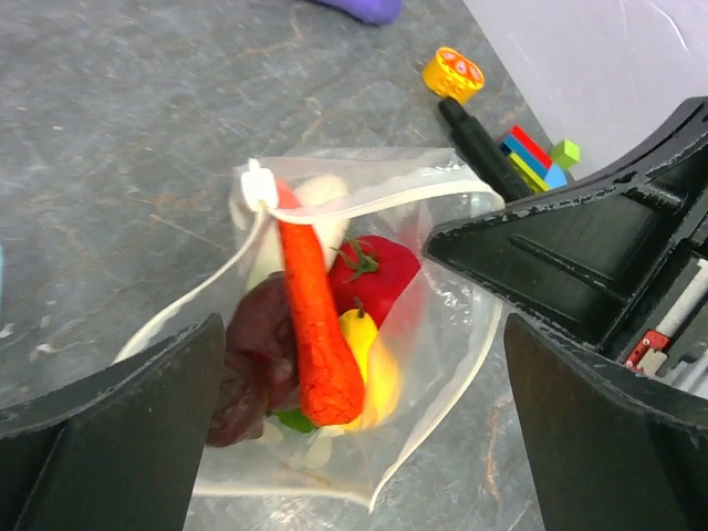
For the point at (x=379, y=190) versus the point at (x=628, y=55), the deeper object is the point at (x=628, y=55).
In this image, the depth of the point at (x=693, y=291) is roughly 0.15 m.
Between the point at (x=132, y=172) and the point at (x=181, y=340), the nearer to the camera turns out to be the point at (x=181, y=340).
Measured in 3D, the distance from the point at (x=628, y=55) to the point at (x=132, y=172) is 0.54 m.
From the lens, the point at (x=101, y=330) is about 0.33 m away.
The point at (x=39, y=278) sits 0.32 m from the camera.
